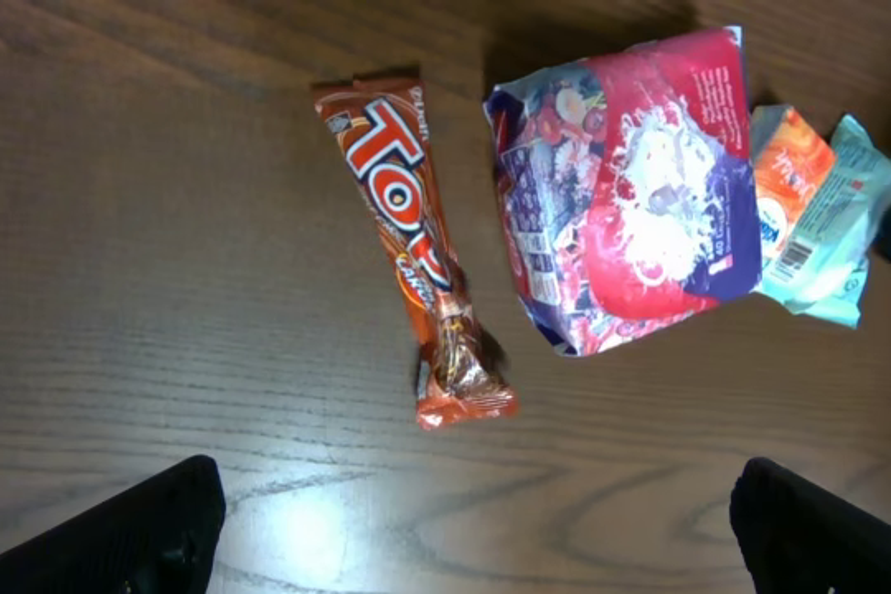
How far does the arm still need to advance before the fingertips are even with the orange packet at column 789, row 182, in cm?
approximately 22.6 cm

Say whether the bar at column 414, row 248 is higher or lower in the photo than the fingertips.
higher

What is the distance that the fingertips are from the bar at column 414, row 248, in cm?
approximately 15.9 cm

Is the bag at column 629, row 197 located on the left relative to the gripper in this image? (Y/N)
N

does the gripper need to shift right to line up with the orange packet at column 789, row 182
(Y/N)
Y

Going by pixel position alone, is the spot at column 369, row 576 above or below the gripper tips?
below

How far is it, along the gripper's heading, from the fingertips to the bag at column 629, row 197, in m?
approximately 0.158 m

